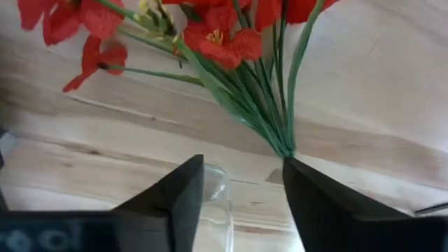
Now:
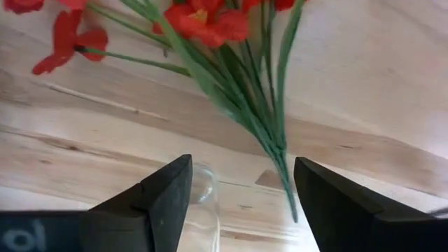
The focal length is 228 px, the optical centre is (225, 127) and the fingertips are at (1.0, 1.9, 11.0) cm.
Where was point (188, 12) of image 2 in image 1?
[205, 32]
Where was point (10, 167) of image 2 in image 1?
[37, 171]
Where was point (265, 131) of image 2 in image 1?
[275, 134]
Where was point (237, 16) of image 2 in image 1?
[251, 35]
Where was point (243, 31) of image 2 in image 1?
[257, 50]
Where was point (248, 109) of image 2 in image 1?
[259, 116]
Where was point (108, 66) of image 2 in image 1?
[126, 77]
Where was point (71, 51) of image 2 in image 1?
[95, 68]
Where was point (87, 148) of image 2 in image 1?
[106, 152]
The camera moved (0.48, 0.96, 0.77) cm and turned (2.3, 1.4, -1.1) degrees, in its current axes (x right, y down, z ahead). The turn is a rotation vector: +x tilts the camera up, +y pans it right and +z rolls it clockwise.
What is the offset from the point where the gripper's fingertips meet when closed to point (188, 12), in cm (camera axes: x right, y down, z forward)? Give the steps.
Match in image 1: (205, 32)
Lens distortion: small
With the camera's turn undone = (205, 32) rotated by (-2.3, -1.4, 1.1) degrees = (201, 42)
Shift in y = 42 - 12 = 30 px
Pixels from centre = 42 - 127 = -85 px
Depth = (focal length * move down - pixels from centre * move ahead) / shift = (228 * 0.96 - (-85) * 0.77) / 30 = (218.88 - (-65.45)) / 30 = 284.33 / 30 = 9.5 cm
Right of the camera = (x - centre x) * depth / focal length = (188 - 225) * 9.5 / 228 = -1.5 cm
Down from the camera = (y - centre y) * depth / focal length = (12 - 127) * 9.5 / 228 = -4.8 cm
From the fingertips = (right, down, depth) - fingertips = (-1.5, -4.8, 9.5) - (1.0, 1.9, 11.0) = (-2.5, -6.7, -1.5) cm
Between the fingers? no
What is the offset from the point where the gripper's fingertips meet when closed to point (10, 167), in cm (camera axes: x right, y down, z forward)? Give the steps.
Match in image 1: (37, 171)
Lens distortion: small
With the camera's turn undone = (37, 171) rotated by (-2.3, -1.4, 1.1) degrees = (25, 178)
Shift in x = 25 - 10 = 15 px
Pixels from centre = 25 - 225 = -200 px
Depth = (focal length * move right - pixels from centre * move ahead) / shift = (228 * 0.48 - (-200) * 0.77) / 15 = (109.44 - (-154)) / 15 = 263.44 / 15 = 17.6 cm
Right of the camera: about -16.9 cm
Down from the camera: about 3.1 cm
From the fingertips = (right, down, depth) - fingertips = (-16.9, 3.1, 17.6) - (1.0, 1.9, 11.0) = (-17.9, 1.2, 6.6) cm
Between the fingers? no
